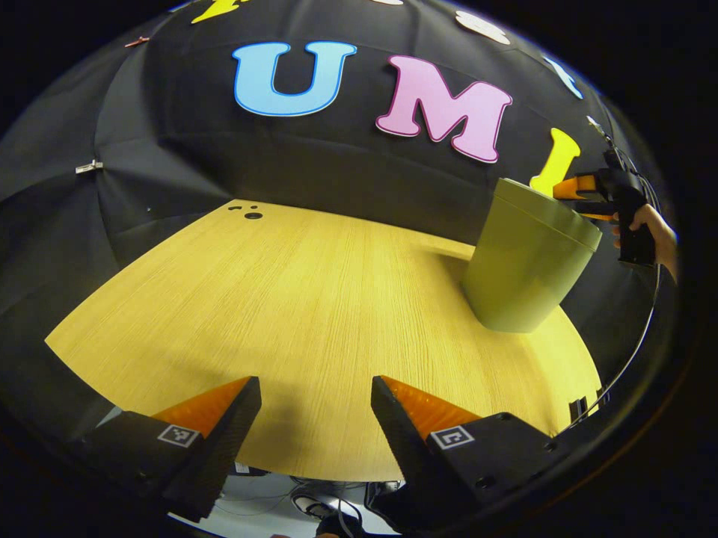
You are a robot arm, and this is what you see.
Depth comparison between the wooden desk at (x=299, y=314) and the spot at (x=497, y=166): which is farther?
Of the wooden desk at (x=299, y=314) and the spot at (x=497, y=166), the more remote from the camera is the spot at (x=497, y=166).
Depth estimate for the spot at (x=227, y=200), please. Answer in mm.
From the viewpoint of this photo, the spot at (x=227, y=200) is 685 millimeters away.
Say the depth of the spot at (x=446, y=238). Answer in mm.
In camera coordinates, the spot at (x=446, y=238) has a depth of 792 millimeters.
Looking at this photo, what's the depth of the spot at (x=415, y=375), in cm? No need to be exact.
From the lens, the spot at (x=415, y=375) is about 30 centimeters away.
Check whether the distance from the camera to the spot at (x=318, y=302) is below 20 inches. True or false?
true
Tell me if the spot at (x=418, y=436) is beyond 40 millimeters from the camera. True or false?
true
